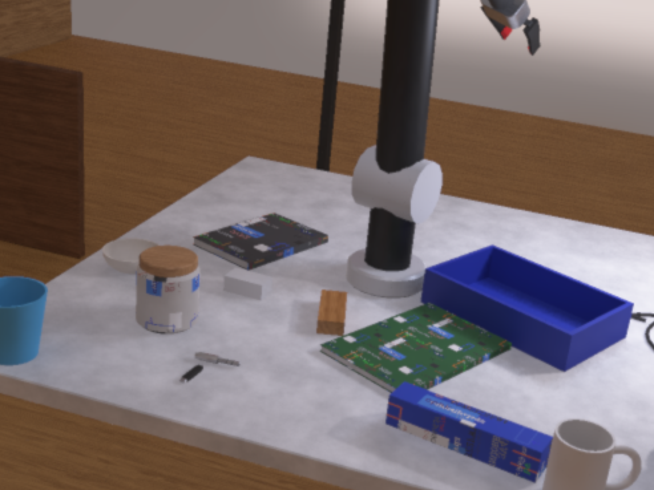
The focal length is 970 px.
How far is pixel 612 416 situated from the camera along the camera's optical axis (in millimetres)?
1237

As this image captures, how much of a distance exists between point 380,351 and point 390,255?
0.224m

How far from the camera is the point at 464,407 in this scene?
114.9cm

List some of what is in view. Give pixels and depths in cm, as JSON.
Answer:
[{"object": "bin", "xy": [532, 296], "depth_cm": 155.2}, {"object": "mug", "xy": [582, 470], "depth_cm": 101.2}, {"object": "box", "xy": [469, 430], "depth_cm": 111.4}, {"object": "book", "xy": [415, 348], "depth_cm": 134.0}]

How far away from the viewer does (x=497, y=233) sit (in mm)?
1813

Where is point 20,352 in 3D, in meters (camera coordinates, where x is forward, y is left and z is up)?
(1.227, 0.381, -0.134)

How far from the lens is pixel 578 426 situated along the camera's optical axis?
1.064 m

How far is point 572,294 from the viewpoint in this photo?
1.495 m

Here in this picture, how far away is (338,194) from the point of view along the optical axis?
6.337 ft

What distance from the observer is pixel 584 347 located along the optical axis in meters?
1.353

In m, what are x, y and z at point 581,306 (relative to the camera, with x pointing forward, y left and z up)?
(1.488, -0.395, -0.095)

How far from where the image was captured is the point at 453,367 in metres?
1.300

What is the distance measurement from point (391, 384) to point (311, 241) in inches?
18.45

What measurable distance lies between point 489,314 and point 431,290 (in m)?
0.112

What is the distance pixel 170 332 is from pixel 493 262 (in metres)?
0.560
